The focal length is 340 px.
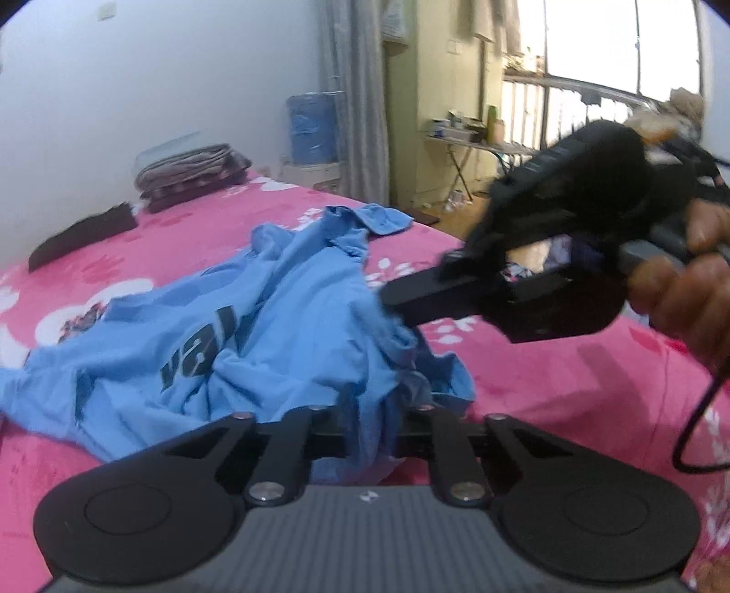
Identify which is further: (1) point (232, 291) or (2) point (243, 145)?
(2) point (243, 145)

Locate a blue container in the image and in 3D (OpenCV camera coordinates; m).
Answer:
[313, 128], at (-0.256, -0.939, 1.522)

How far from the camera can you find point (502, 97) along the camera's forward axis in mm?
2032

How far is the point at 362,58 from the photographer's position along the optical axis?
52.48 inches

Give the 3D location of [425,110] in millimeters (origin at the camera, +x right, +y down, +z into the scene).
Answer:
(340, -1152, 1656)

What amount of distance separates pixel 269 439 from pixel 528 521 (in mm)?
67

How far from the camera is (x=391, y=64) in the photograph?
153.9 cm

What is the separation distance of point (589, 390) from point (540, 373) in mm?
46

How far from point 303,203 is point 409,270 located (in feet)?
0.998

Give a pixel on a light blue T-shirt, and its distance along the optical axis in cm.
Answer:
[297, 329], 28.9 cm

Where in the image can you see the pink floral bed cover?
[570, 388]

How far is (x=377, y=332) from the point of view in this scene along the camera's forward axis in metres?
0.150

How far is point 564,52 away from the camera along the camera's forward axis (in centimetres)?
177.5

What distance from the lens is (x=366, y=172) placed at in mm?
1677

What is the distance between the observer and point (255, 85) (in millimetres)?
1367

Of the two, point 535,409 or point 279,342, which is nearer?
point 535,409

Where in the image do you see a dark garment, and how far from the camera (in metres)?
(82, 233), 0.571 metres

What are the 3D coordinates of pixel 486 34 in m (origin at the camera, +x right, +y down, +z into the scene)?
(0.796, -1.843, 1.570)

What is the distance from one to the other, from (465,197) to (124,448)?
229.8 cm

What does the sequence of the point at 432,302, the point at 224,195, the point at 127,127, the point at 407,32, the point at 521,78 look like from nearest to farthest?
the point at 432,302 → the point at 224,195 → the point at 127,127 → the point at 407,32 → the point at 521,78

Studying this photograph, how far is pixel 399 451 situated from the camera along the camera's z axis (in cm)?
9.5
